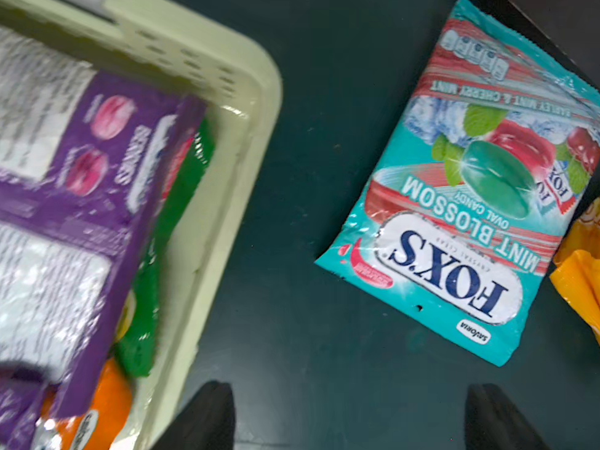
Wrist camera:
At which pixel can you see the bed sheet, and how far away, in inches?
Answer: not in this picture
